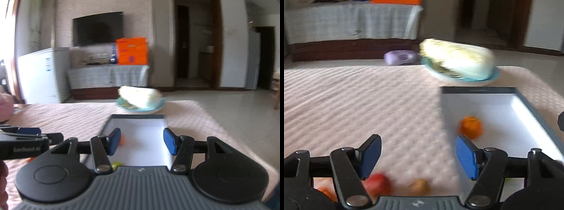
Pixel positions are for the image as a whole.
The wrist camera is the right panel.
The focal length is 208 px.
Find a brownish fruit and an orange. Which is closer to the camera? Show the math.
Brownish fruit: at (419, 186), depth ≈ 23.2 cm
Orange: at (471, 126), depth ≈ 31.9 cm
Compare the depths: 23.2 < 31.9
Closer: brownish fruit
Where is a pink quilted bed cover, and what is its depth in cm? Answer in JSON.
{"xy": [322, 106], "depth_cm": 39.1}
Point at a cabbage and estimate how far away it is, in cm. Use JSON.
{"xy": [458, 61], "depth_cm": 51.2}
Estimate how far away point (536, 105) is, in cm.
44.9
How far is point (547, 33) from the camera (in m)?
2.50
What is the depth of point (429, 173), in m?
0.27
